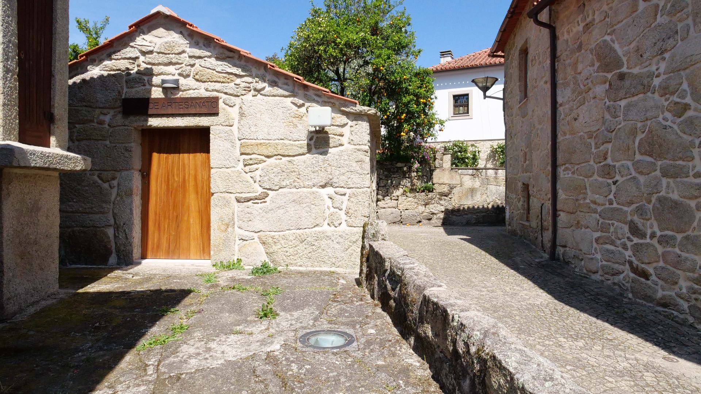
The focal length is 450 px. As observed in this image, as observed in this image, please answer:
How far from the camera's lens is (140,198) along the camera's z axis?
573 cm

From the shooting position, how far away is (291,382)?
256 centimetres

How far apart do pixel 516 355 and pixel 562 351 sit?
192 centimetres

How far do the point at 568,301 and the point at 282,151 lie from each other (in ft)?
11.9

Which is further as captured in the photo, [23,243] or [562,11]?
[562,11]

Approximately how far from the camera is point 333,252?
5.50m

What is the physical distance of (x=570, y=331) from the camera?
375cm

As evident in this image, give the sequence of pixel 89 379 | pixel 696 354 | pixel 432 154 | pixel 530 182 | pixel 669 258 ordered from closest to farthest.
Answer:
pixel 89 379 < pixel 696 354 < pixel 669 258 < pixel 530 182 < pixel 432 154

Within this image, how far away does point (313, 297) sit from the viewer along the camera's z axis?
4.33 m

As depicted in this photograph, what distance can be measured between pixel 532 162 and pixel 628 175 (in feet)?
10.1

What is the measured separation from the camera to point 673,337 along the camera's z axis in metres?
3.64

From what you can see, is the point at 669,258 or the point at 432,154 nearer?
the point at 669,258

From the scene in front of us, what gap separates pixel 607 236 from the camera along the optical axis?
514 cm

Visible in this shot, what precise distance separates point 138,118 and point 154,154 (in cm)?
50

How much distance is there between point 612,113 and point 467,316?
4052mm

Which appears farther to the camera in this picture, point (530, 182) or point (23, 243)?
point (530, 182)

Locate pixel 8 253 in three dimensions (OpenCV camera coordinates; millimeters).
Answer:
(-2679, 445, 3500)

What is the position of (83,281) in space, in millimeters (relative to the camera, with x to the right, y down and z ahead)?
(-2857, 906, 4785)

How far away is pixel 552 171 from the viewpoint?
6.45m

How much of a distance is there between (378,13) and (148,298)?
1157 cm

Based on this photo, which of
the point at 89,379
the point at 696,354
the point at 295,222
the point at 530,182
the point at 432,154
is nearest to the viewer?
the point at 89,379

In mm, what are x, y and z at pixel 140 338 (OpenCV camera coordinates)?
(-1499, 1012, 3186)

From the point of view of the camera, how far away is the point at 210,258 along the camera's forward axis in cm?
578
